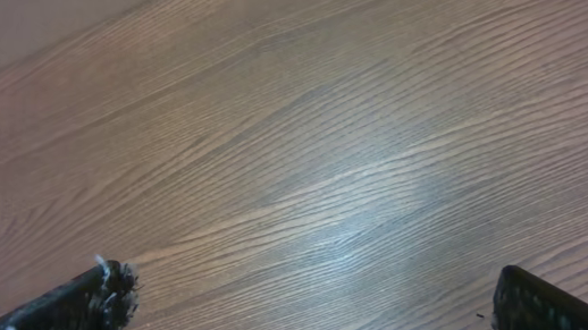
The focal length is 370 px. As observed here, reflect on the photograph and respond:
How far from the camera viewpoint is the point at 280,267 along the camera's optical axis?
17.58 inches

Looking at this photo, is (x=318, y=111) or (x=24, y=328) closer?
(x=24, y=328)

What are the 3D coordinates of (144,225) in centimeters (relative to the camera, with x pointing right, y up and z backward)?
(-19.5, -7.9, -50.1)

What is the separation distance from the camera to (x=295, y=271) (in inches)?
17.37

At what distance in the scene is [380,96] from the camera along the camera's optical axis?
46.1 cm

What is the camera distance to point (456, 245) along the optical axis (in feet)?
1.326

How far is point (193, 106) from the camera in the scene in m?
0.524

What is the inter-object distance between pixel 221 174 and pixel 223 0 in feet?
0.879

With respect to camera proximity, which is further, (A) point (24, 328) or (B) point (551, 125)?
(B) point (551, 125)

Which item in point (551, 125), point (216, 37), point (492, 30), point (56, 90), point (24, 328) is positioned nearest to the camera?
point (24, 328)

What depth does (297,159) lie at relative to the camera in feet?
1.543

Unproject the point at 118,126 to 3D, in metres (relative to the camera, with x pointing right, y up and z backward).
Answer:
(-0.252, 0.056, -0.546)

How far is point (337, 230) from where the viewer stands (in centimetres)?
43.9

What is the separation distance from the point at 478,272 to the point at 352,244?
140 millimetres

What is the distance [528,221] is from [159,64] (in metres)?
0.531

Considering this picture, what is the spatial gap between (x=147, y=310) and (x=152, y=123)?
247mm

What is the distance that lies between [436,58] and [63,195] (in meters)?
0.546

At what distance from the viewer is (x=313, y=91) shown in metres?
0.486

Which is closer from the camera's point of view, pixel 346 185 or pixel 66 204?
pixel 346 185

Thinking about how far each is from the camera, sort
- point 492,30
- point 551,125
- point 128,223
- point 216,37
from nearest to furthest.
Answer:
point 551,125 < point 492,30 < point 128,223 < point 216,37

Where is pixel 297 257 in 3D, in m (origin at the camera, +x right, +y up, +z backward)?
(0.006, -0.110, -0.444)

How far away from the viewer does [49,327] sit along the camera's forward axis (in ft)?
0.226

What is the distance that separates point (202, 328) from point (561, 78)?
52.2cm
